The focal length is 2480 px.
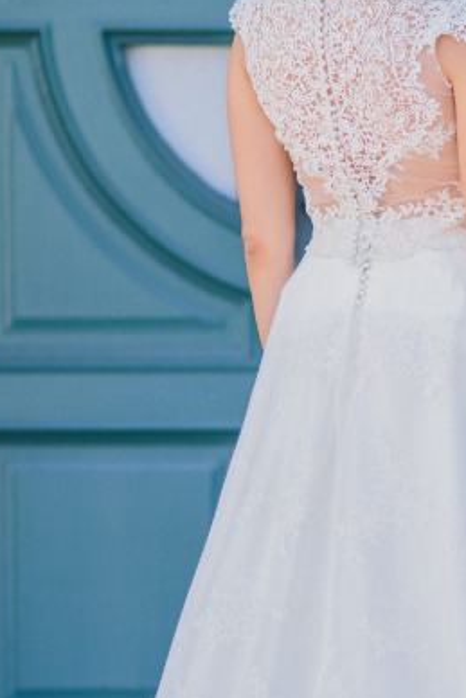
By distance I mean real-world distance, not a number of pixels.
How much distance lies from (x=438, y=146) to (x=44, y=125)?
2329mm

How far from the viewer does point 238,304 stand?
5877mm

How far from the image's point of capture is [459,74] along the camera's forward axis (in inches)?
143

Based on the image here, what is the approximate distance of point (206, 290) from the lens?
5879 millimetres

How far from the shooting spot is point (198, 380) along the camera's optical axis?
19.2ft

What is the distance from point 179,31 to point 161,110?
0.66ft

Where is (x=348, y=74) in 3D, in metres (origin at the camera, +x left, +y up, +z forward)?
(-0.17, 0.41, 3.70)

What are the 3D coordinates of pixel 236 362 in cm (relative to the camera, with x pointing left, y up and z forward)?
(-1, -3, 584)

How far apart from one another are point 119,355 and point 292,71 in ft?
7.11

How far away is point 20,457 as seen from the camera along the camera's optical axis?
590cm

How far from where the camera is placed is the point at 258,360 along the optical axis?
5.89 metres

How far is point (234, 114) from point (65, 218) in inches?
77.7

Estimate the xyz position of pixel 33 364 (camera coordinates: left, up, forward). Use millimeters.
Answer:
(469, -37, 5860)

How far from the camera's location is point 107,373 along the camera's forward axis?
19.2 feet

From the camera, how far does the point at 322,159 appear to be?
12.5 ft

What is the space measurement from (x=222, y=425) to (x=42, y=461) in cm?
44

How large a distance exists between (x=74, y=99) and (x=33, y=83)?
0.12m

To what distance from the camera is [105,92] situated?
586cm
